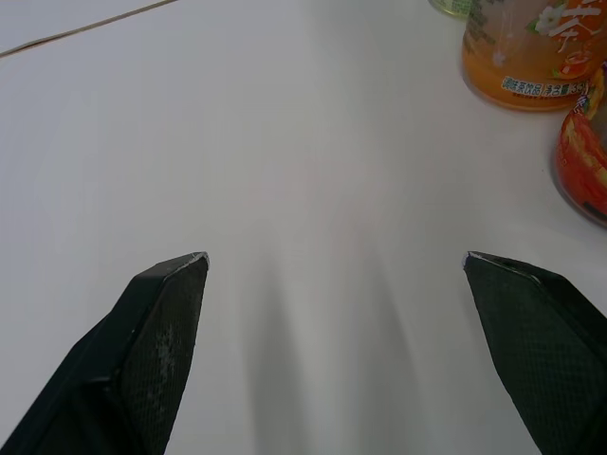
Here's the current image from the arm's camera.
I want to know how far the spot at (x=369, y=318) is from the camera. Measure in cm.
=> ~15.0cm
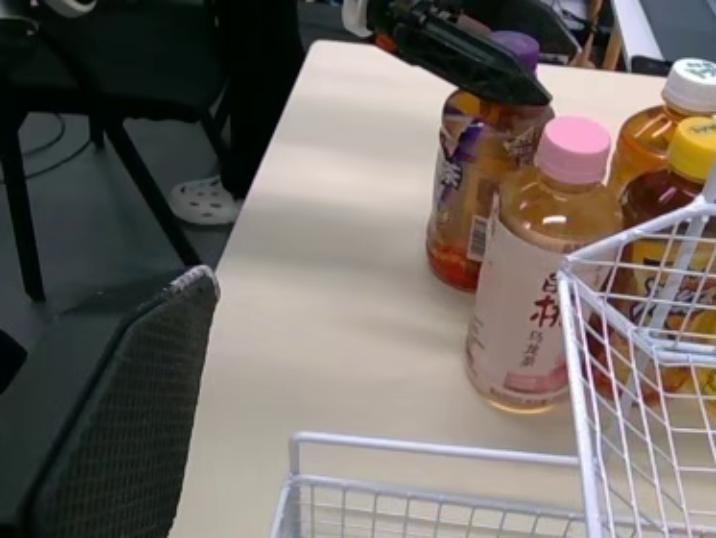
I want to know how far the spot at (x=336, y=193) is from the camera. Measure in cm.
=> ~54.5cm
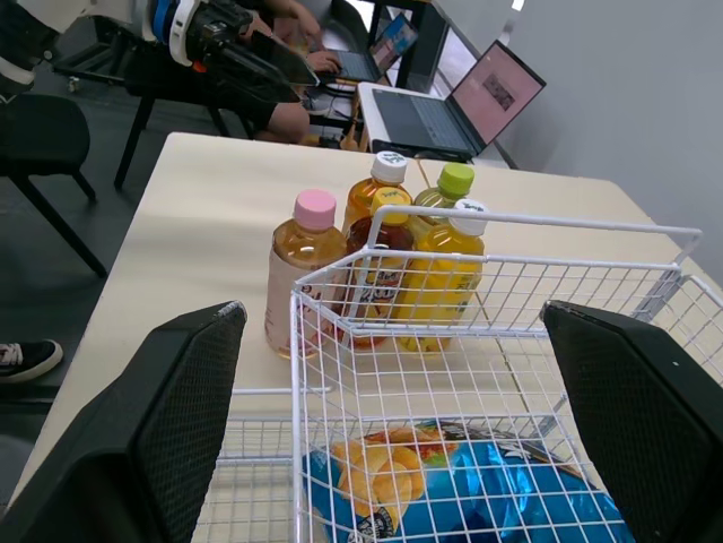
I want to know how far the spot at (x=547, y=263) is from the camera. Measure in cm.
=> ~25.0cm
